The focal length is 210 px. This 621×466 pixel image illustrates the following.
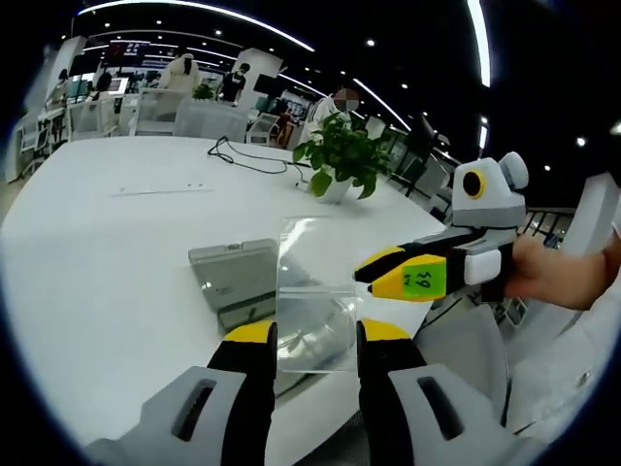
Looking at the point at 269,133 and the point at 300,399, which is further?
the point at 269,133

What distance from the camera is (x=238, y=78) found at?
8.998 feet

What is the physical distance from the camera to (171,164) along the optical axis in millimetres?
520

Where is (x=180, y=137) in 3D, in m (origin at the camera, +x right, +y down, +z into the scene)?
(-0.672, -0.475, 0.786)

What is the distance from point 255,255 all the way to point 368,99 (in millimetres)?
5818

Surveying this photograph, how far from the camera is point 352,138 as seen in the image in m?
0.63

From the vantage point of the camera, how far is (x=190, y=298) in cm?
23.4

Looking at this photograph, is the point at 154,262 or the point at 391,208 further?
the point at 391,208

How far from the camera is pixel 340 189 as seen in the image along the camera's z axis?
2.362 ft

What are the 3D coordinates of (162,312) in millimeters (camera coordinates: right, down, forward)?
(-196, 103, 194)

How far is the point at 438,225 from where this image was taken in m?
1.35

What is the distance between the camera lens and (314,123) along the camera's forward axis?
1.36m

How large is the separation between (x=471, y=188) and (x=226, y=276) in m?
0.31

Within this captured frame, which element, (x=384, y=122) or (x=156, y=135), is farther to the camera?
(x=384, y=122)

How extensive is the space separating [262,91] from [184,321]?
12.567ft

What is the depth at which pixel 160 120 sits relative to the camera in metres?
1.08

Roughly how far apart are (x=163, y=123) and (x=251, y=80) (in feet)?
13.44

